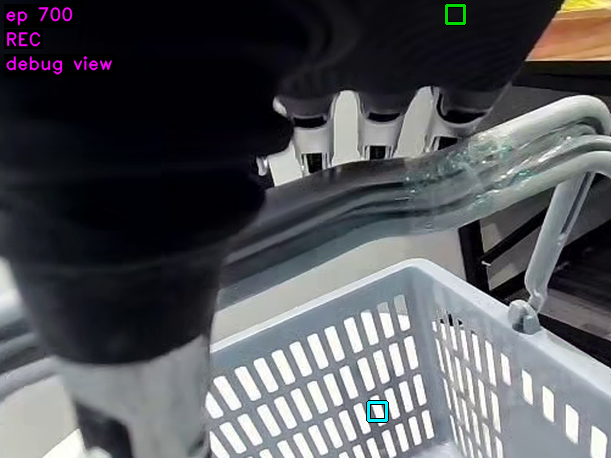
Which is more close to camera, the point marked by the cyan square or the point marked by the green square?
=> The point marked by the green square.
